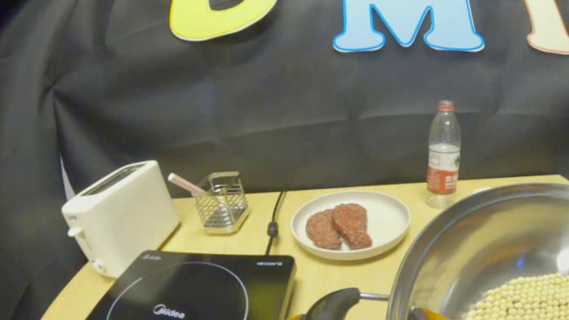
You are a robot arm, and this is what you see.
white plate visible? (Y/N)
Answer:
Y.
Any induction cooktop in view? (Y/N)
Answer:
Y.
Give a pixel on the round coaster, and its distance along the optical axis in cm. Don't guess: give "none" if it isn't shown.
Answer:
none
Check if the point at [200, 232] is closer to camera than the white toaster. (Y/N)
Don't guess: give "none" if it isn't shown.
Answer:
N.
